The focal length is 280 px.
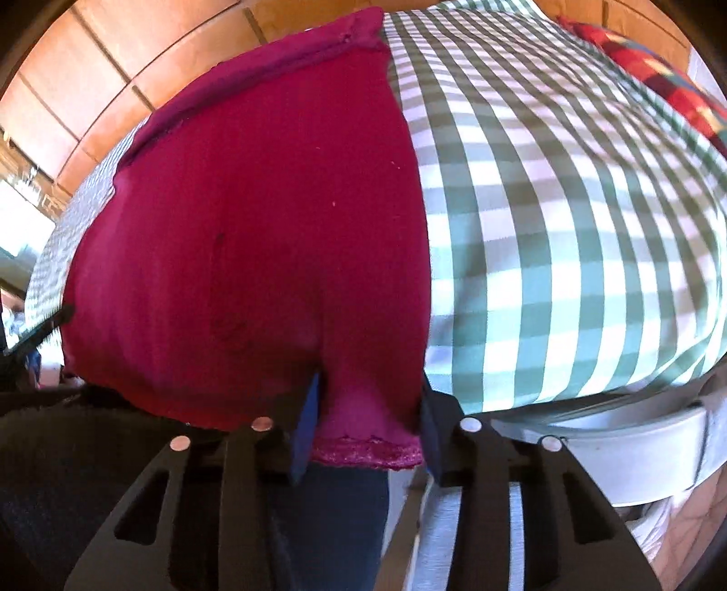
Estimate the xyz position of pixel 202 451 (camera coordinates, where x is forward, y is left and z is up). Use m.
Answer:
(0.062, 0.043, -0.040)

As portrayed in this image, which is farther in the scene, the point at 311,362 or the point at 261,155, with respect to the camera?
the point at 261,155

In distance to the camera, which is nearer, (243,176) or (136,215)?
(243,176)

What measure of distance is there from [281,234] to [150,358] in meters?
0.109

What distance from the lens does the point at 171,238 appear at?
146mm

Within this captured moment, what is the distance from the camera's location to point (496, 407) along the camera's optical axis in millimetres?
103

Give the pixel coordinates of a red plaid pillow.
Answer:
(659, 87)

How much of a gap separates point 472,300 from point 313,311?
6.2 centimetres

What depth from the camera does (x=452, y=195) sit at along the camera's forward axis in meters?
0.110

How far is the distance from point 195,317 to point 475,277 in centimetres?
13.1

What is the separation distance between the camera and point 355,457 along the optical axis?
0.099 metres

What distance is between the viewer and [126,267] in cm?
15.6

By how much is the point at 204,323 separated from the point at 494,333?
13.0 centimetres

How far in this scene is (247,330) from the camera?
0.385ft

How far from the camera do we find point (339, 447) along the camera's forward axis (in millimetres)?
101

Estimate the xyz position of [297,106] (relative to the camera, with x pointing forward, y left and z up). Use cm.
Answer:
(15.1, 4.1, 13.4)

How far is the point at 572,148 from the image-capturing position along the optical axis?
9.8 cm

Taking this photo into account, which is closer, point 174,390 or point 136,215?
point 174,390
